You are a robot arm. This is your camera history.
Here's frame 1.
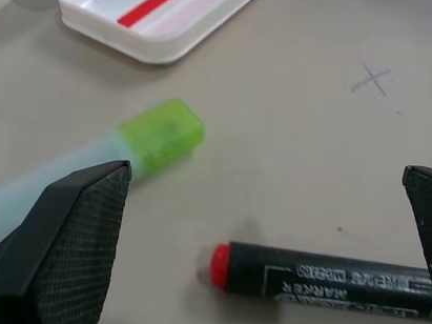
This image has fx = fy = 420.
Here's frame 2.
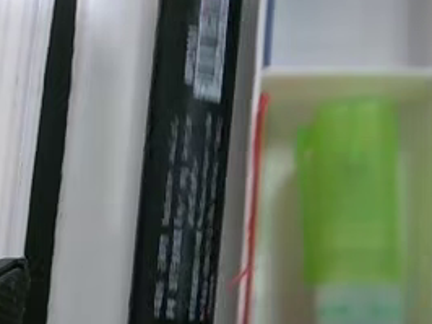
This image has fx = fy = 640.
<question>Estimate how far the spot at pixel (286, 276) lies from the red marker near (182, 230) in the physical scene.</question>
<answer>Around 2.6 cm.</answer>
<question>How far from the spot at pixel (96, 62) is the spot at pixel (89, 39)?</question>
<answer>0.6 cm or so.</answer>
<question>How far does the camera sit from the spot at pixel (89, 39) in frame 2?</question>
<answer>I'd estimate 16.2 cm.</answer>
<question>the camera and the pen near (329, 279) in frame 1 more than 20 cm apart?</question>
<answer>Nope</answer>
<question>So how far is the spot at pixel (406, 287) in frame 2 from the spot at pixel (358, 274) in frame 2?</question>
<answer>1.2 cm or so.</answer>
